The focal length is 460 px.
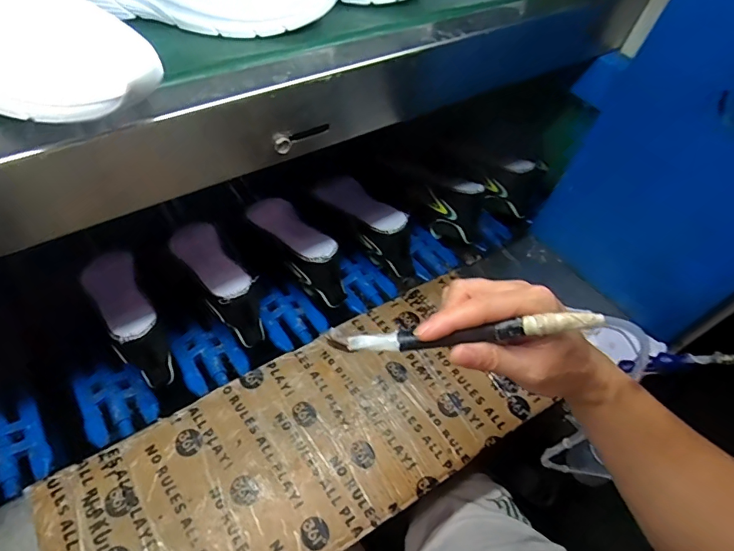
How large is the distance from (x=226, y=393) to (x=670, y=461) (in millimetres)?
469

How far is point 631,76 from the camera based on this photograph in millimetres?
662

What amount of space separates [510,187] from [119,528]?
853 mm

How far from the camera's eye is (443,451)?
23.47 inches

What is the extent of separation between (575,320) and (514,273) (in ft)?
1.699

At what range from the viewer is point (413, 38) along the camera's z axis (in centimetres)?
46.6

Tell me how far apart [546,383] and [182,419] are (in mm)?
438

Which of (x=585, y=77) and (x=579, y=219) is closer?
(x=585, y=77)

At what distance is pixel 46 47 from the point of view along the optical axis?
0.922 feet

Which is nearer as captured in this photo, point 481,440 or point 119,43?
point 119,43

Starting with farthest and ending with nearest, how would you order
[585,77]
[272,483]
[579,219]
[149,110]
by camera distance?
[579,219], [585,77], [272,483], [149,110]

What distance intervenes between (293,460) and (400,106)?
65.2 cm

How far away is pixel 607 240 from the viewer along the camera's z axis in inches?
31.86

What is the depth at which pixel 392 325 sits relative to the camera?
2.311 ft

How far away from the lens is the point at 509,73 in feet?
2.445

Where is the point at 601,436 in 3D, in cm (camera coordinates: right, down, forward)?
(18.4, 12.9, 38.5)

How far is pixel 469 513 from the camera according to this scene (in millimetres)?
676

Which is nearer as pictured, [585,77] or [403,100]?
[585,77]

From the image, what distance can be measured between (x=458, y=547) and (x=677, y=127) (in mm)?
633

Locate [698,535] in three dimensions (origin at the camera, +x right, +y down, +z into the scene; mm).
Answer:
(245, 196, 368)

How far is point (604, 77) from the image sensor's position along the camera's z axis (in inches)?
26.62

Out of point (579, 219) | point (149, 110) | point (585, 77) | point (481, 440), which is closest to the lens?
point (149, 110)

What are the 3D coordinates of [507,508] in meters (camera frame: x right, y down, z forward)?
(0.203, 0.346, 0.695)
